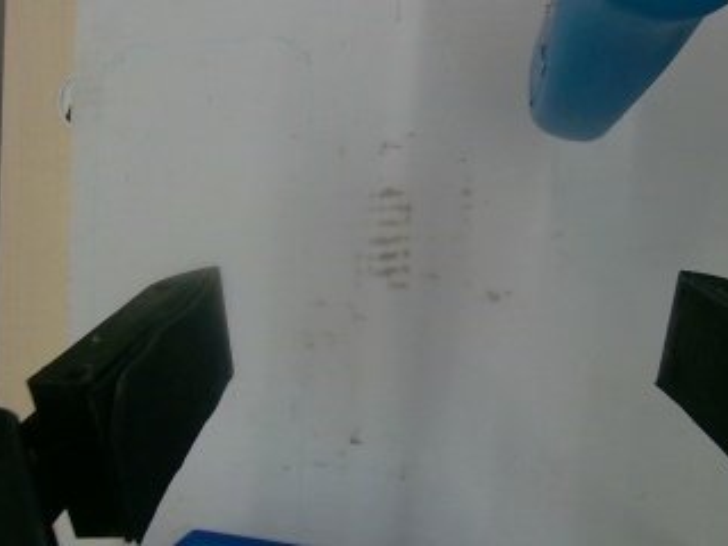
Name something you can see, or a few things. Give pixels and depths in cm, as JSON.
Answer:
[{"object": "blue bottle", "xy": [597, 62], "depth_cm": 15.3}]

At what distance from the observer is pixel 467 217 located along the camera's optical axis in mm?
343

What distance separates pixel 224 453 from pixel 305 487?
0.226 ft

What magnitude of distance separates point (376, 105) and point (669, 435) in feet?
0.992

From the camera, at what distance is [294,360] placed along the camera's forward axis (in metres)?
0.371

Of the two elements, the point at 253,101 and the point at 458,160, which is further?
the point at 253,101

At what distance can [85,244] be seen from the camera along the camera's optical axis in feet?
1.359

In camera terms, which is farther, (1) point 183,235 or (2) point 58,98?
(2) point 58,98

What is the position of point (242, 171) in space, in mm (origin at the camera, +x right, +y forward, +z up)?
(-92, 382, 77)

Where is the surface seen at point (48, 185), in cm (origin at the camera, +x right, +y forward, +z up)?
(-27.4, 44.8, 7.7)

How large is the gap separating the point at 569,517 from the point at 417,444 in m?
0.113

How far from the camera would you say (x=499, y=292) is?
0.337 m

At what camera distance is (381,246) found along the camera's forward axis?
35.7cm

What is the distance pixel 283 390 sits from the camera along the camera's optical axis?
0.373 m

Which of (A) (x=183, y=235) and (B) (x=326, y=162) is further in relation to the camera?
(A) (x=183, y=235)

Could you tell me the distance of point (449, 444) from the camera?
0.344m

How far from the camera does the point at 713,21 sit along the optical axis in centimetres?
30.8

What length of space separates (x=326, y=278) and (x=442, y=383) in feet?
0.369
